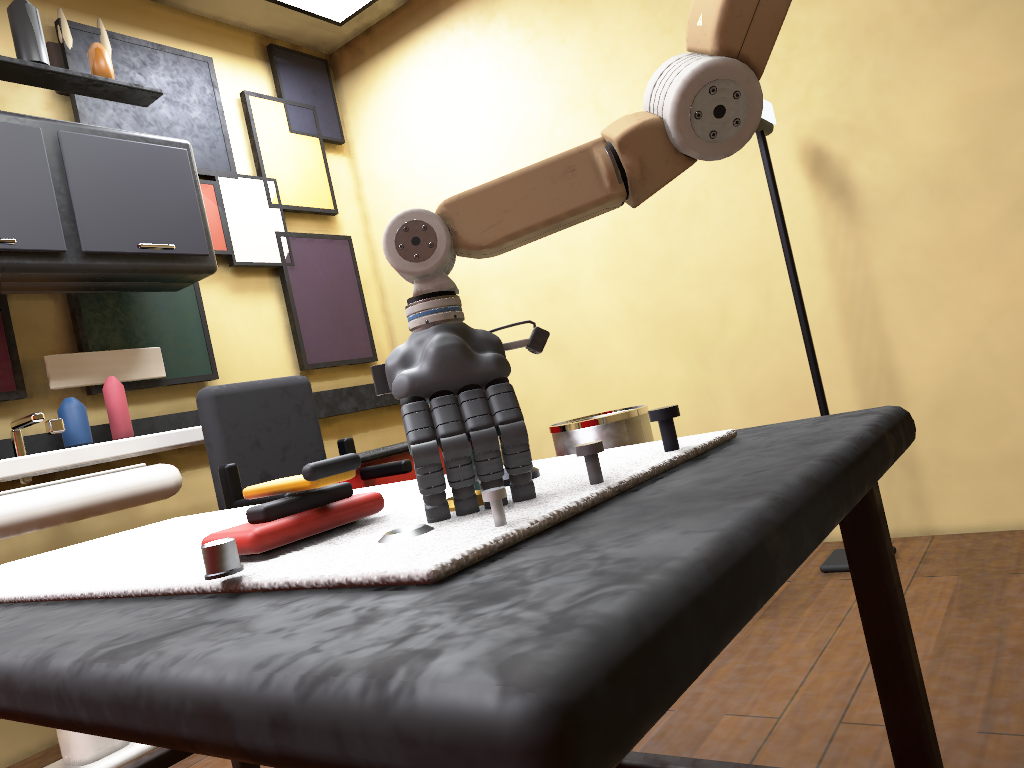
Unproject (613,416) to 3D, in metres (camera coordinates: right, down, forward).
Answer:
(0.349, 0.112, 2.641)

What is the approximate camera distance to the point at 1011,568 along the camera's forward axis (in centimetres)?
235.1

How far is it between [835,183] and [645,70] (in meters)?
0.966

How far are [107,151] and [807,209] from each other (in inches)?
102.88

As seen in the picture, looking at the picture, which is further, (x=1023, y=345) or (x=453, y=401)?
(x=1023, y=345)

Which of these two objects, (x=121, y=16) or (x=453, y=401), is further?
(x=121, y=16)

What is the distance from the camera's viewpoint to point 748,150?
10.197 ft

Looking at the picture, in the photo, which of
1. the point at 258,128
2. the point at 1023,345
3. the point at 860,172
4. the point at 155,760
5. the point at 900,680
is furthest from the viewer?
the point at 258,128

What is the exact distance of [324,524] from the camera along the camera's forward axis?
0.796 m

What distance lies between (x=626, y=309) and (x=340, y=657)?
3198 millimetres

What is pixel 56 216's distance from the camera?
2.553m

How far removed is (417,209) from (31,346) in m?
2.696

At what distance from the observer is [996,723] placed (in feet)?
4.992

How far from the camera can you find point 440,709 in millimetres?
330

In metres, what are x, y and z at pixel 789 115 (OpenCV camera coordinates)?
(1.084, -1.049, 3.002)

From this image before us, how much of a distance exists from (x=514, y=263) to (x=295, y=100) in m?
1.485

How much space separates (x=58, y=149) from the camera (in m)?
2.627

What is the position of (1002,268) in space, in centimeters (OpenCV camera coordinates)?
(169.4, -39.9, 265.4)

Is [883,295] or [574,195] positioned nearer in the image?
[574,195]

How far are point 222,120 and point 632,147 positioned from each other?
341.5 cm

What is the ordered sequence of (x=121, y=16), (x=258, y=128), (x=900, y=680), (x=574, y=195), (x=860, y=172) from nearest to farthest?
(x=574, y=195) < (x=900, y=680) < (x=860, y=172) < (x=121, y=16) < (x=258, y=128)

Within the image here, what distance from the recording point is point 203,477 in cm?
331.8

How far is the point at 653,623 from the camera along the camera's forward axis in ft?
1.234
